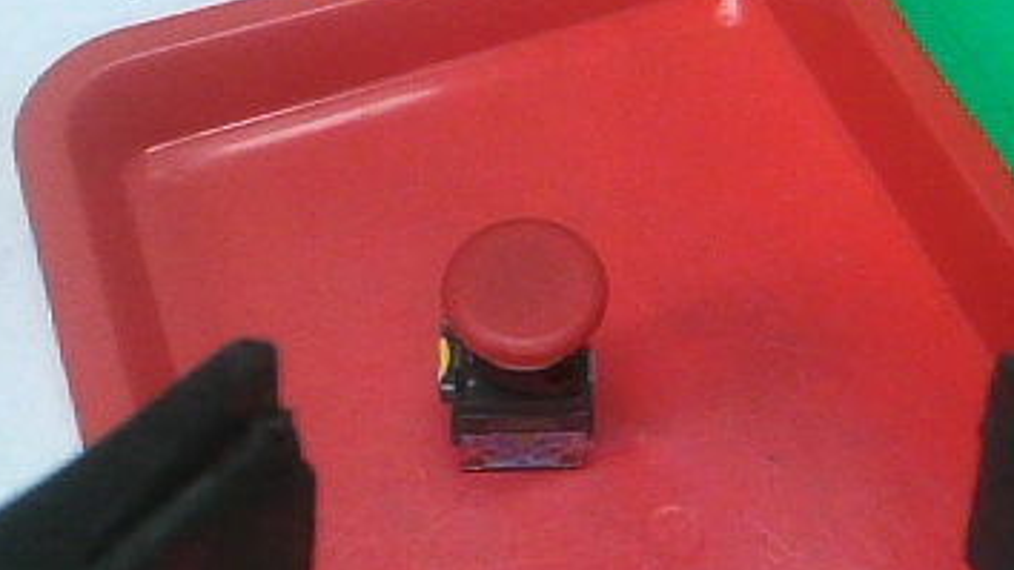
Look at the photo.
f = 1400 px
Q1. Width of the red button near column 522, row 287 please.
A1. about 1.5 in

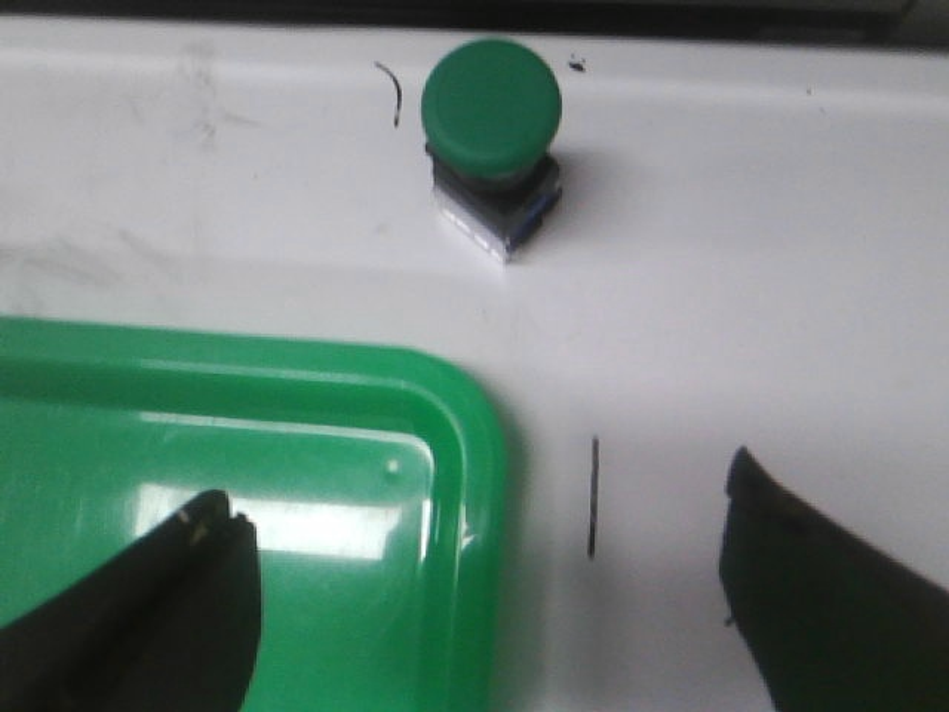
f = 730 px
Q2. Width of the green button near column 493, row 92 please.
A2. about 1.5 in

